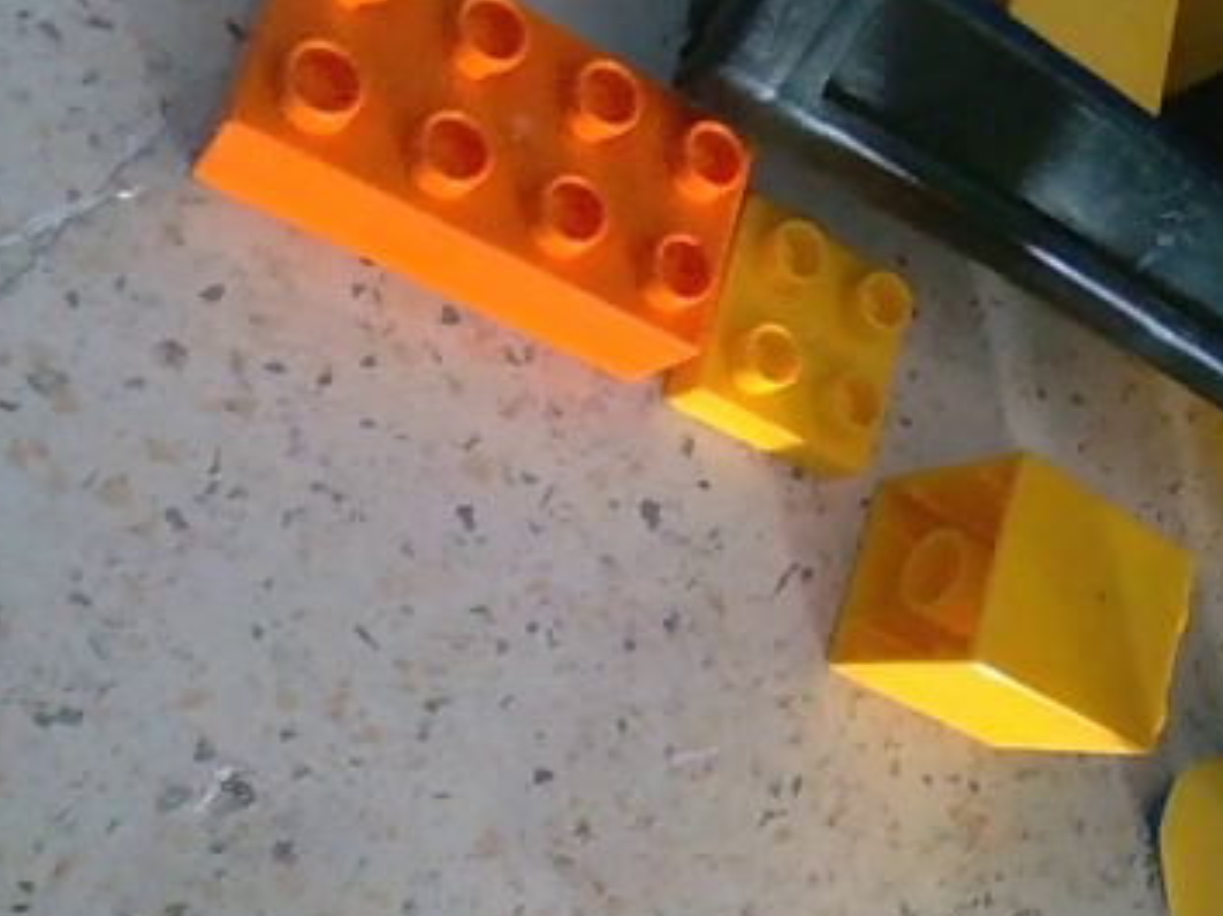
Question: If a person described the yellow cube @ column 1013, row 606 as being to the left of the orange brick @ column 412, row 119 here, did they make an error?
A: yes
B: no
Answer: A

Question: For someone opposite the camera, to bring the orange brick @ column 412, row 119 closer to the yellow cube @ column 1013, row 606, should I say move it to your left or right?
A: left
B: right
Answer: A

